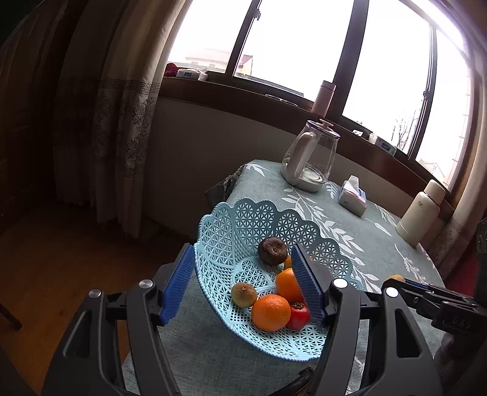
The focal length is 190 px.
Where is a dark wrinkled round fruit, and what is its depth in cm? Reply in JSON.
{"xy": [271, 250], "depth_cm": 23.6}
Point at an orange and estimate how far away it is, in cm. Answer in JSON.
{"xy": [271, 311], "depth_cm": 14.8}
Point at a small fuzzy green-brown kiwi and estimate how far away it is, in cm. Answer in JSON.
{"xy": [244, 295], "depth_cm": 16.8}
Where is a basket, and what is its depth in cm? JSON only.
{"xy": [230, 234], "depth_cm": 23.6}
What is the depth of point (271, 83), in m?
0.783
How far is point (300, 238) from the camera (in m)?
0.276
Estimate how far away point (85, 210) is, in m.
0.995
